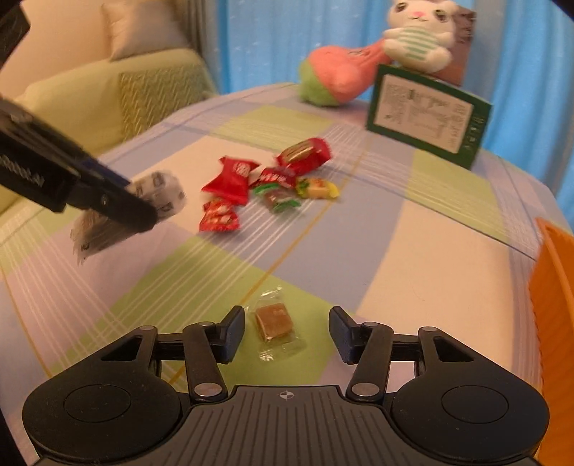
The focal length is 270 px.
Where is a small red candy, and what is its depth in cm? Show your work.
Position in the image: (309, 154)
Endpoints: (297, 143), (311, 170)
Span in pixels = √((311 − 297)² + (170 − 143)²) = 30 px
Real span ≈ 3.4 cm
Distance from the camera = focal length × real span ÷ span in pixels = 270 × 3.4 ÷ 30 = 30.6 cm
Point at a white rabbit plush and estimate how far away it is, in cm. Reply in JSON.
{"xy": [421, 34], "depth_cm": 29.6}
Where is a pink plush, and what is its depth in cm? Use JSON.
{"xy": [347, 71], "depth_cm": 41.5}
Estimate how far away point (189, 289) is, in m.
0.18
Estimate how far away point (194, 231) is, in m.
0.23
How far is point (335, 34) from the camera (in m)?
0.67
